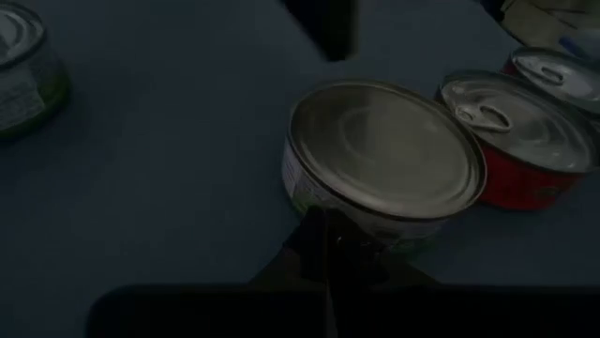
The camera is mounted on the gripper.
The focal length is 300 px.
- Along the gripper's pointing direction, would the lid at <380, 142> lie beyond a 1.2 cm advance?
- Yes
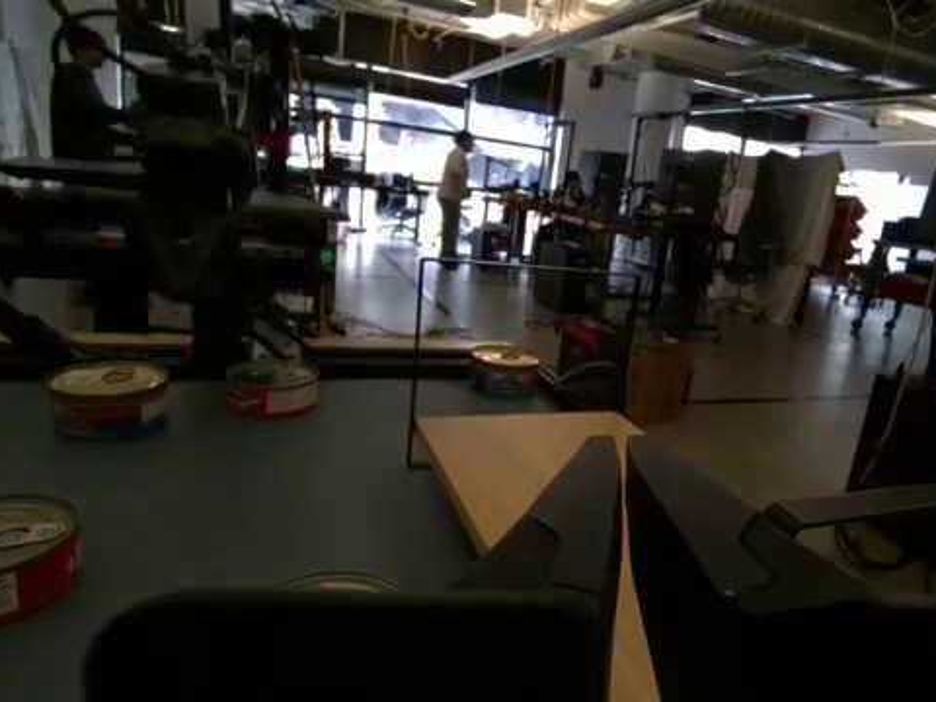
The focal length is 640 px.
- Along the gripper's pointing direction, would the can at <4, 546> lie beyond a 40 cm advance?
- No
